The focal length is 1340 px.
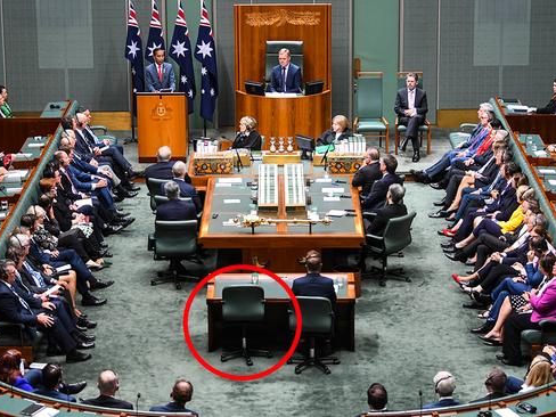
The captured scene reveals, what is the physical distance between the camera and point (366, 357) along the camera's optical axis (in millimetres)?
12716

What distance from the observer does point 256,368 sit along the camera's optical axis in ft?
40.8

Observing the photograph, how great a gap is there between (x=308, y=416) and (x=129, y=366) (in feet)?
6.67

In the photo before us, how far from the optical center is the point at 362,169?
1589 centimetres

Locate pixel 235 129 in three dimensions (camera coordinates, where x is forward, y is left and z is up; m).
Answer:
(21.53, 0.69, 1.28)

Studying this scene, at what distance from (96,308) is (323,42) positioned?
24.7ft

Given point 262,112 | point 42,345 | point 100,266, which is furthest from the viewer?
point 262,112

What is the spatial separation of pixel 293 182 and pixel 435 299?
225cm

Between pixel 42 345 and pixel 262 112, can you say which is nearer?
pixel 42 345

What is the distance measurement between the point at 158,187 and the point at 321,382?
479 centimetres

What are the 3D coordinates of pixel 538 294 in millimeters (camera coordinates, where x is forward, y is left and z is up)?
(12328, -2405, -795)

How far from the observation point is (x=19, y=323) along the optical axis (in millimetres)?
12266

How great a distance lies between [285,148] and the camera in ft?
62.4

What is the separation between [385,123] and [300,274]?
6.62 metres

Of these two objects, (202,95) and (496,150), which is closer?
(496,150)

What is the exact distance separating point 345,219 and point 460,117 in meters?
7.53

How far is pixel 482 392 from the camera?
11.9 meters

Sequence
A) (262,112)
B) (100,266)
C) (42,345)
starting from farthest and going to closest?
(262,112) > (100,266) > (42,345)

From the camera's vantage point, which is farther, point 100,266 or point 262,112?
point 262,112

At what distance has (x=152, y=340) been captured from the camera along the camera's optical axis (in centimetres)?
1320

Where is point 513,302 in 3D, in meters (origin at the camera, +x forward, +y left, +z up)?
(12.77, -2.25, -0.90)

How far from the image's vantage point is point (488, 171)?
16.8m

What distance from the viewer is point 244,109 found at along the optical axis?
19767 mm
